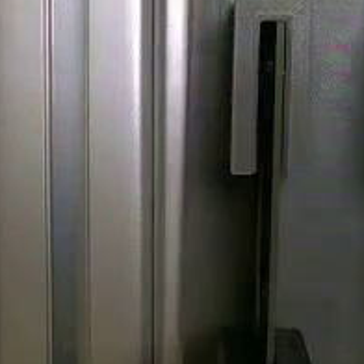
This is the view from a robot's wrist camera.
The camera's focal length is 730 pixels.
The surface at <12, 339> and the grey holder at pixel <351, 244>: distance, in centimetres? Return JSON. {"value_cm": 8.4}
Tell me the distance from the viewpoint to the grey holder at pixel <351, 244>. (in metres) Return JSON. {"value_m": 0.165}
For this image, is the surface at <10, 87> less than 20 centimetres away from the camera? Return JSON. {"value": true}
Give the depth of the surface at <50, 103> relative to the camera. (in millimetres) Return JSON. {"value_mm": 174}
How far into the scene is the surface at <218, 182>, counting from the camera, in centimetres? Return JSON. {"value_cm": 16.7}
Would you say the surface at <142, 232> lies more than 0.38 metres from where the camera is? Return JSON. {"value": false}
